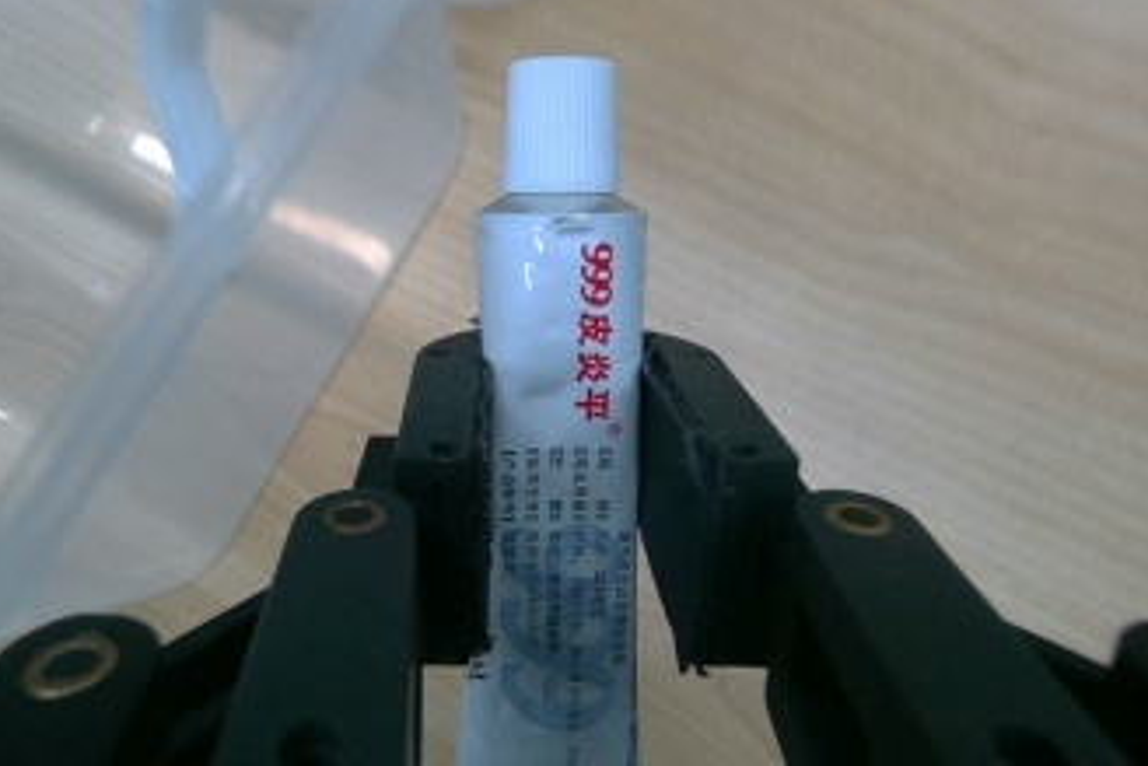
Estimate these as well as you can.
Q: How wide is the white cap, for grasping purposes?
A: Just about 0.5 inches.
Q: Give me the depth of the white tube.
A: Roughly 3.6 inches from the viewpoint.
